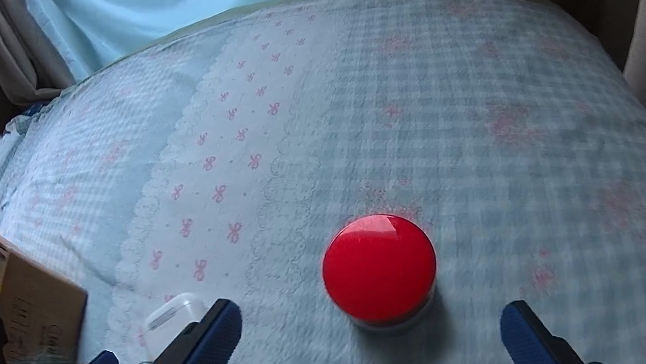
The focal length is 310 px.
<question>So which is further, the earbud case at x=172, y=315 or the round red lid at x=380, y=267?</question>
<answer>The earbud case.</answer>
<question>Judging by the image, how wide do you think the round red lid at x=380, y=267 is (m)?</question>
<answer>0.053 m.</answer>
